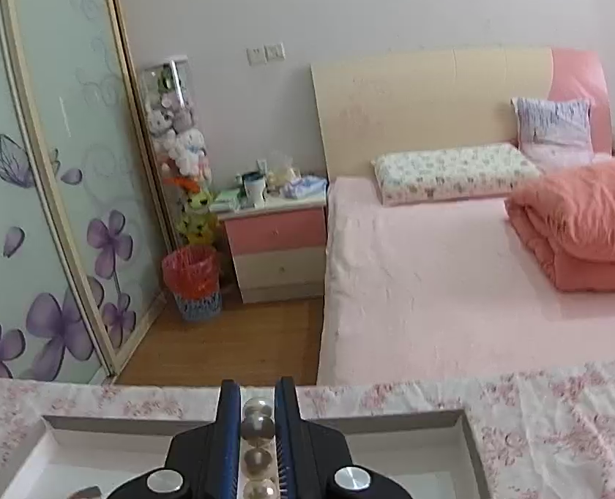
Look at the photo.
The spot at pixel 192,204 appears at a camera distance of 2.09 m.
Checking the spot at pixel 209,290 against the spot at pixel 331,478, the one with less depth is the spot at pixel 331,478.
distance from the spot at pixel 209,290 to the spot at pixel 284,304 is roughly 0.34 m
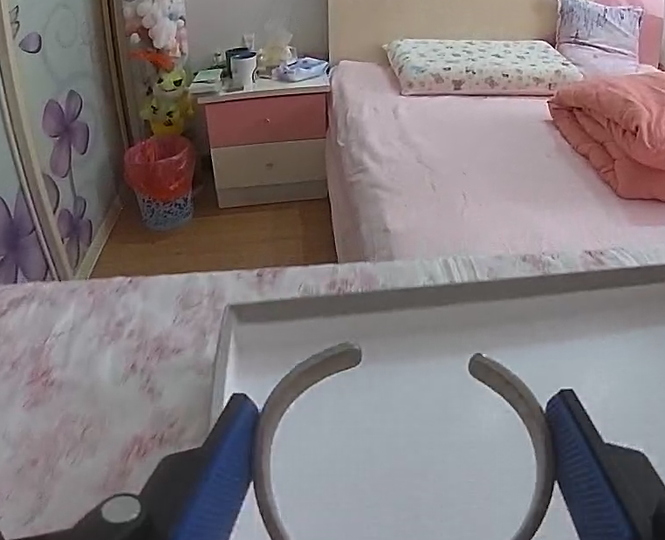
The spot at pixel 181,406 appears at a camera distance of 0.29 m.
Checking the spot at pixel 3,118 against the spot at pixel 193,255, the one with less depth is the spot at pixel 3,118.
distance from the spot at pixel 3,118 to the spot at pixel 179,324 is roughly 1.27 m
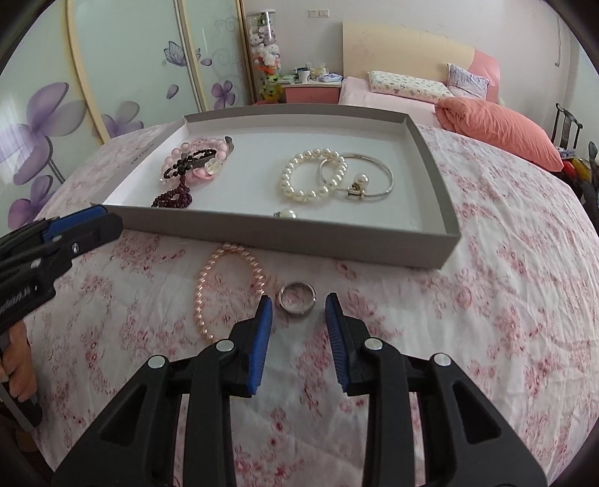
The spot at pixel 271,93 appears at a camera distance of 1.75 m.
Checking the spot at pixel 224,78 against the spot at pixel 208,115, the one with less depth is the spot at pixel 208,115.
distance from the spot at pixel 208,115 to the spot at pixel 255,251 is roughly 0.26 m
